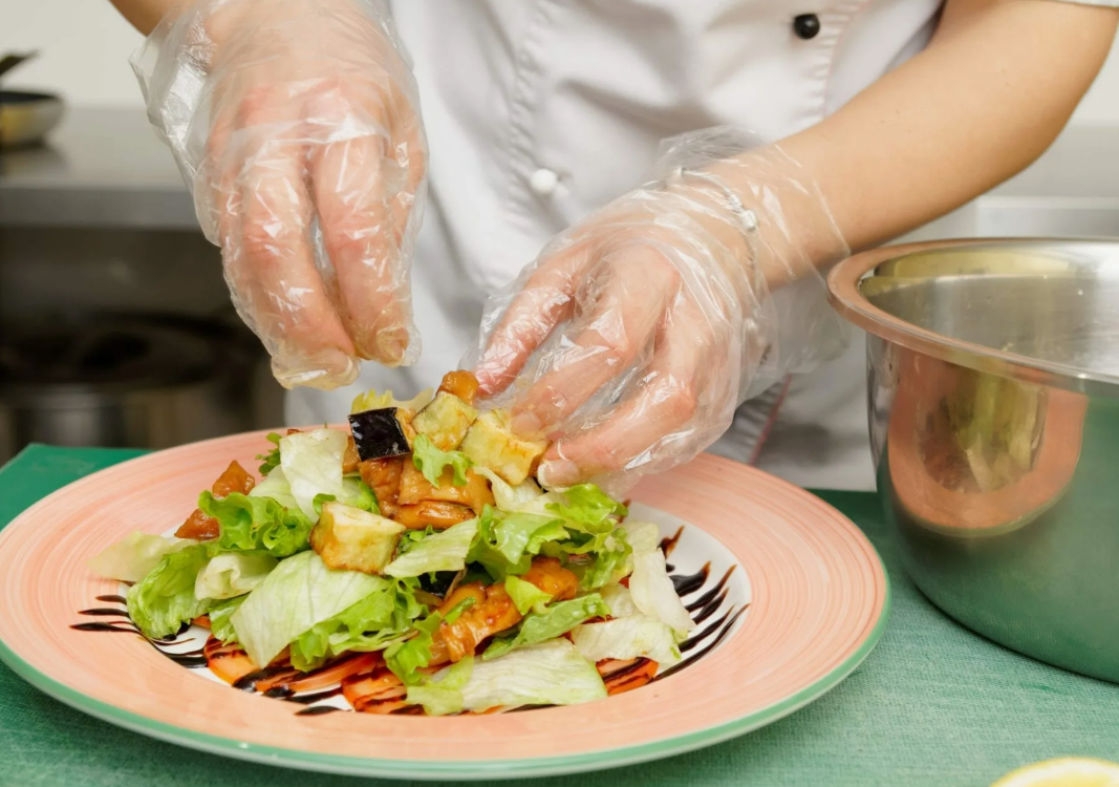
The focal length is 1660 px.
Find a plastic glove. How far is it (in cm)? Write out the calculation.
Pixel: (666, 314)
Edges: (518, 431), (814, 186)
Size in the image = √((814 − 518)² + (431 − 186)²) = 384 px
Actual size ≈ 14.8 cm
Depth = focal length × actual size ÷ size in the image = 1660 × 14.8 ÷ 384 = 64.0 cm
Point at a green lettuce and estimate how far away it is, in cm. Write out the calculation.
Pixel: (296, 603)
Edges: (237, 636), (379, 576)
Size in the image = √((379 − 237)² + (636 − 576)²) = 154 px
Actual size ≈ 5.2 cm
Depth = focal length × actual size ÷ size in the image = 1660 × 5.2 ÷ 154 = 56.1 cm
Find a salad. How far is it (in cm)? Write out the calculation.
Pixel: (412, 569)
Edges: (99, 555), (671, 587)
Size in the image = √((671 − 99)² + (587 − 555)²) = 573 px
Actual size ≈ 20.2 cm
Depth = focal length × actual size ÷ size in the image = 1660 × 20.2 ÷ 573 = 58.5 cm
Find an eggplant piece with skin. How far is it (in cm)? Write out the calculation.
Pixel: (383, 432)
Edges: (353, 437), (414, 430)
Size in the image = √((414 − 353)² + (437 − 430)²) = 61 px
Actual size ≈ 2.2 cm
Depth = focal length × actual size ÷ size in the image = 1660 × 2.2 ÷ 61 = 59.9 cm
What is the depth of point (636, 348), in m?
0.615
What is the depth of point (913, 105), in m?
0.699
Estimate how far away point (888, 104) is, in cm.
70.0
